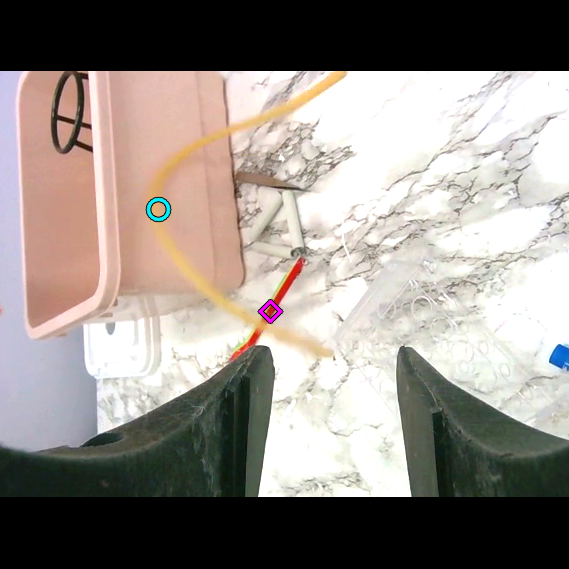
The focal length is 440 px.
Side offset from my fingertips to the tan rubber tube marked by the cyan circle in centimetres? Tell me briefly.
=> Should be 15.5cm to the left.
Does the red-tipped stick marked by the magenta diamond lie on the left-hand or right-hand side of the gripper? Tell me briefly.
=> Left, I think.
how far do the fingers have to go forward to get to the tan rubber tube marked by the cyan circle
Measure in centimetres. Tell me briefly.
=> Close to 21.3cm.
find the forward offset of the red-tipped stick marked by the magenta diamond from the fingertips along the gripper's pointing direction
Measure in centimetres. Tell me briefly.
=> About 17.7cm along the axis.
